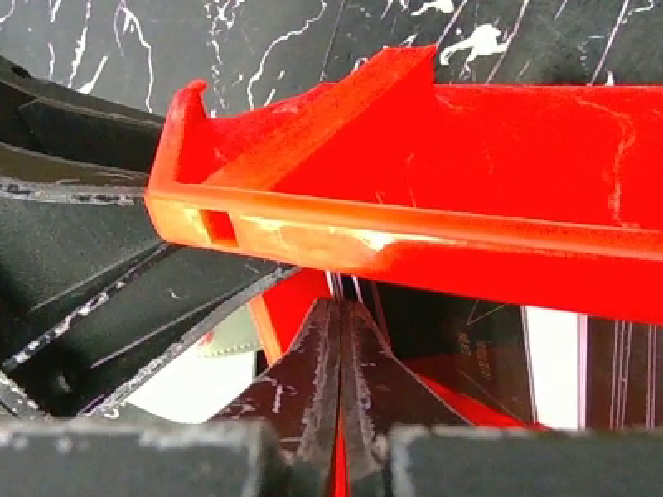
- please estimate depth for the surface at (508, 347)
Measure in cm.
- Roughly 18.4 cm.
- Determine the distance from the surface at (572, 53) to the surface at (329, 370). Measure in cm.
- Best guess: 12.9 cm.
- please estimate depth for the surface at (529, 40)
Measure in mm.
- 188 mm from the camera.
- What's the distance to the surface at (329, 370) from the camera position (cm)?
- I'd say 10.2 cm.
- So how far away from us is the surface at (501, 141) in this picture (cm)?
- About 12.6 cm.
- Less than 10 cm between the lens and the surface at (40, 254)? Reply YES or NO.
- NO
